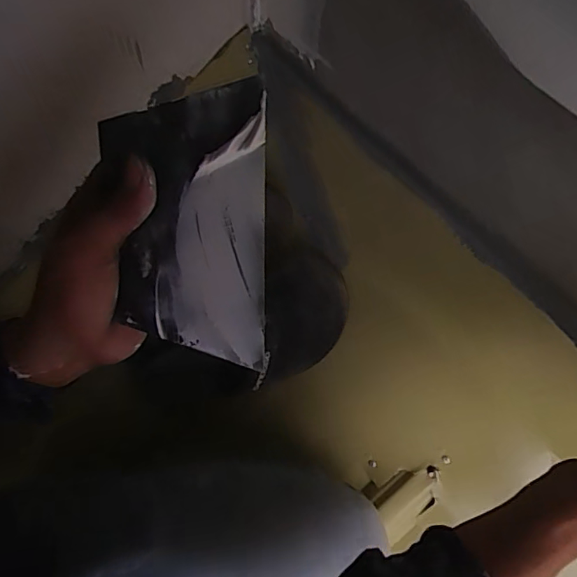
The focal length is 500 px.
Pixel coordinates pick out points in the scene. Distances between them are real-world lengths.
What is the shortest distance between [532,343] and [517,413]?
0.07m

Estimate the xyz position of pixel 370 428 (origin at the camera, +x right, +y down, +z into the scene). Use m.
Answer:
(0.093, 0.159, 0.563)

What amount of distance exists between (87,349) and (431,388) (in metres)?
0.38

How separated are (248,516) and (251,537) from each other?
21 millimetres

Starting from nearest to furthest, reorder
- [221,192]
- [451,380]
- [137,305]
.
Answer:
1. [221,192]
2. [137,305]
3. [451,380]

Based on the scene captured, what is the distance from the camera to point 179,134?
10.35 inches

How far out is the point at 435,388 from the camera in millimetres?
536

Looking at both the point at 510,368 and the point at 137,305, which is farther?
the point at 510,368

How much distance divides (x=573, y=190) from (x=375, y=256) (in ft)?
0.86

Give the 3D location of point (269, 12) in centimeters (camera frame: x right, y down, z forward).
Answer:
(-1.6, -23.3, 41.9)

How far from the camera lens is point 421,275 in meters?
0.54

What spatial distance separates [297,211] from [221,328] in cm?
31.7

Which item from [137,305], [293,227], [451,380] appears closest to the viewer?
[137,305]

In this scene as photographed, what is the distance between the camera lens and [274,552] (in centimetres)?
43.1

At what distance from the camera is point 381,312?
56.4cm

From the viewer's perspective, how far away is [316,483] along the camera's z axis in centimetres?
49.9

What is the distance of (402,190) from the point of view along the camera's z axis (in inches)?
19.71

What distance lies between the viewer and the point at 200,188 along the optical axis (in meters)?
0.27

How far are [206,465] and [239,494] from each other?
5.0 centimetres

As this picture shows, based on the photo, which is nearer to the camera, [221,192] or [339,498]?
[221,192]

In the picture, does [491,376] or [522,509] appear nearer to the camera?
[522,509]

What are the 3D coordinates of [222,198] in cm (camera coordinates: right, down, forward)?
(-3.5, -4.8, 26.3)

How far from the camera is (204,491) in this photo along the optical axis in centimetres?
48.8
